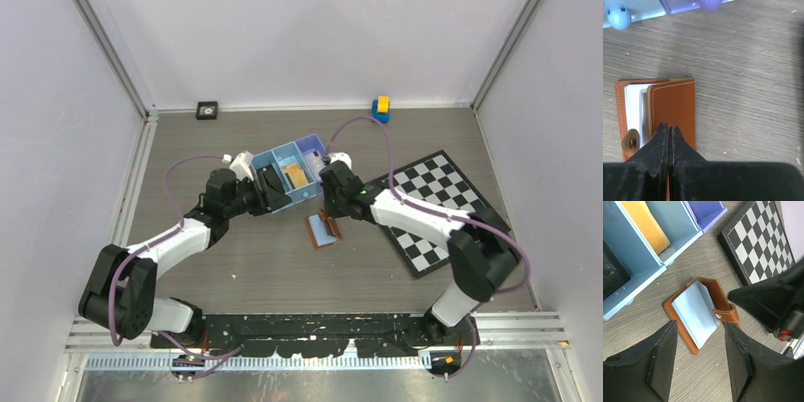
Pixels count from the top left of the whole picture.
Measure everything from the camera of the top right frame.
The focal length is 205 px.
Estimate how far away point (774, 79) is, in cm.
20.1
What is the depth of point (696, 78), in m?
0.209
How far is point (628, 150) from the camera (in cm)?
14.9
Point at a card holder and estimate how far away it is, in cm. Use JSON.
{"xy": [674, 103], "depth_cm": 16.8}
